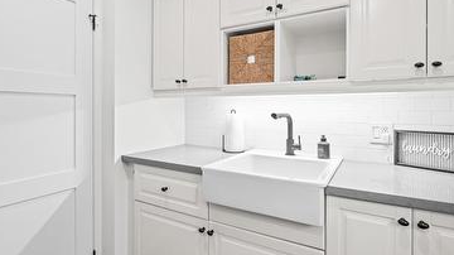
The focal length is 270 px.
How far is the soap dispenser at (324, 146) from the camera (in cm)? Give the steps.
Edge pixels: (323, 134), (323, 159)
Actual size ≈ 16.4 cm
Size in pixels = 159 - 134 = 25 px
Distance = focal length * actual size / size in pixels = 270 * 16.4 / 25 = 177.1 cm
